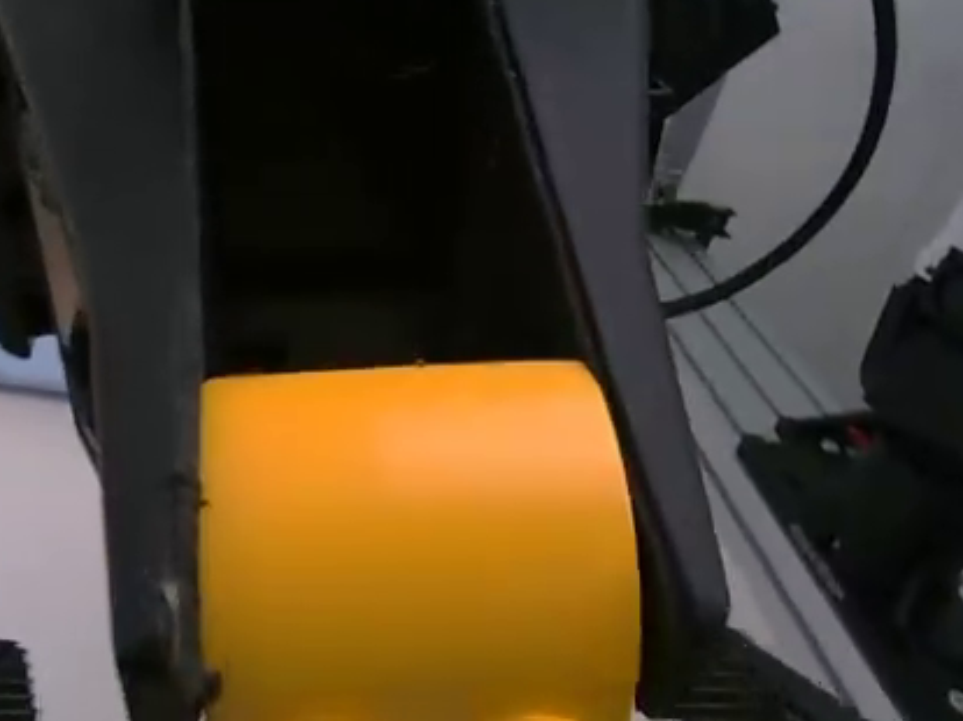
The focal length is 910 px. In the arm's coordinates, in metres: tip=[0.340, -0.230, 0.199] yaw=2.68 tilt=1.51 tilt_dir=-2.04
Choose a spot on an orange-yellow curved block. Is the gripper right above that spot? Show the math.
Orange-yellow curved block: pixel (417, 533)
Going straight down, the gripper lands at: (361, 684)
Offset right in the picture ≈ -0.002 m
Offset up in the picture ≈ -0.017 m, ignoring height (the point only appears above the landing spot because of the viewpoint)
Picture right, in the arm's axes = (cos(yaw), sin(yaw)) = (cos(2.68), sin(2.68)) = (-0.895, 0.445)
Picture up, in the arm's axes = (-sin(yaw), cos(yaw)) = (-0.445, -0.895)
Move = offset right × picture right + offset up × picture up = -0.002 × (-0.895, 0.445) + (-0.017) × (-0.445, -0.895) = (0.009, 0.014) m
Target = tip + move = (0.340, -0.230) + (0.009, 0.014) = (0.349, -0.216) m
Distance to move = √(0.009² + 0.014²) = 0.017 m
Lined up (within 0.02 m)? 0.017 < 0.02, so yes
